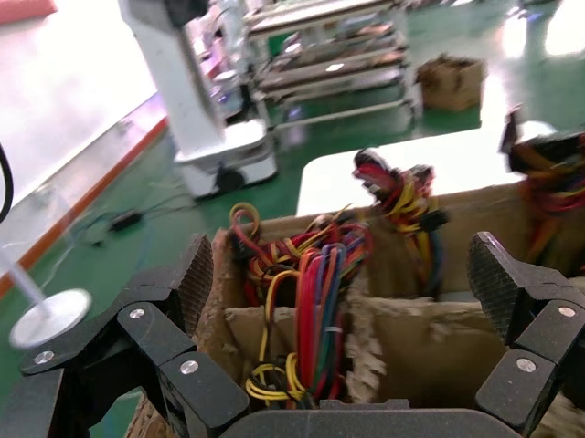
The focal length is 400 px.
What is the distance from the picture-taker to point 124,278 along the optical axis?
2.205 m

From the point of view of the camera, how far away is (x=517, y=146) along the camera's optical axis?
0.264 metres

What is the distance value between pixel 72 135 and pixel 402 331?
3.507m

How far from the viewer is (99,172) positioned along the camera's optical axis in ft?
11.227

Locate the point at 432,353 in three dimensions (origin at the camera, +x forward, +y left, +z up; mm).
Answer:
(250, -90, -87)

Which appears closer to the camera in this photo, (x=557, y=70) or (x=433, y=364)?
(x=433, y=364)

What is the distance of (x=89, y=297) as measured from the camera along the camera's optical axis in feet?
7.018

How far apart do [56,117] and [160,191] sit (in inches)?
37.82

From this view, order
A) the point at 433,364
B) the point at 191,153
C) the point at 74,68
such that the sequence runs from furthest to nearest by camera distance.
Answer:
the point at 74,68 → the point at 191,153 → the point at 433,364

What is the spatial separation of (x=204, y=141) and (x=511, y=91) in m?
2.219

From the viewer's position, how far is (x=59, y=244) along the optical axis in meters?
2.739

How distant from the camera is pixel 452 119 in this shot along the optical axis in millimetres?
2697

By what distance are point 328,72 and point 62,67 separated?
2.058 metres

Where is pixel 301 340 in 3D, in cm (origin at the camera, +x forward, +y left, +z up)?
(22.8, -0.5, -7.0)

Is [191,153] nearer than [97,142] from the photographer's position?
Yes

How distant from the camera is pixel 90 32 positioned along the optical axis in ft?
11.529

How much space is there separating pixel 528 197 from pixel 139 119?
4.345 m

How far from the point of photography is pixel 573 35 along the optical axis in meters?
3.404

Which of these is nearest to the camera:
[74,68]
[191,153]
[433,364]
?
[433,364]

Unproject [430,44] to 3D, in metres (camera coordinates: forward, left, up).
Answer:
(4.206, -1.478, 1.878)

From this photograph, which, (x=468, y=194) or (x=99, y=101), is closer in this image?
(x=468, y=194)

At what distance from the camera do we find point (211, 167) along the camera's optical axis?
2600 millimetres

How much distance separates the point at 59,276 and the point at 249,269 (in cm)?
249.0
